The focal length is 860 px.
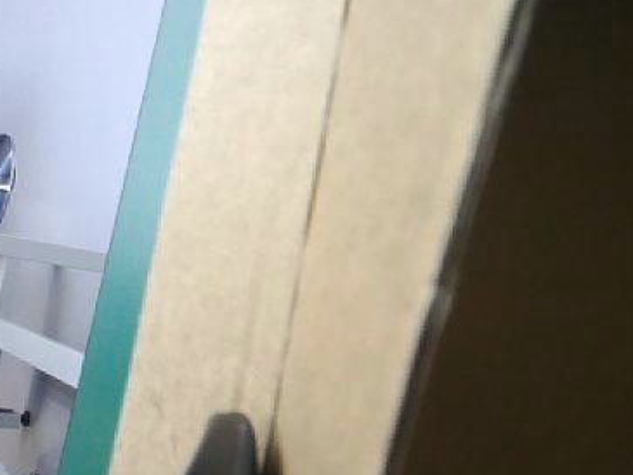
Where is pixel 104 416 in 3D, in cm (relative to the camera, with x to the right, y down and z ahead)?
(-14.9, 12.6, 59.4)

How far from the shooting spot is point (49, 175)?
6.625 feet

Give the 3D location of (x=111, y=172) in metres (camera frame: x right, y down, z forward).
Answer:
(-0.431, -0.137, 1.791)

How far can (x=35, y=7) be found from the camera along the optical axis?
2.250 m

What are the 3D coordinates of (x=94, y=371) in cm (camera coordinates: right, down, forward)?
(-16.2, 9.8, 61.7)

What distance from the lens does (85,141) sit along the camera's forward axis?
1.904m

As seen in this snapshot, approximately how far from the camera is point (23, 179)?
6.974 ft

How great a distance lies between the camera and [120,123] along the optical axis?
1800 millimetres

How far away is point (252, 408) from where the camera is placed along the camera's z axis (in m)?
0.107

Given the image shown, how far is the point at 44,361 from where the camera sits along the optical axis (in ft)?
5.531

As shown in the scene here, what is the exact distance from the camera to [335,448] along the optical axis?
0.079 metres

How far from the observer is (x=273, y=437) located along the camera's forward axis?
0.321ft
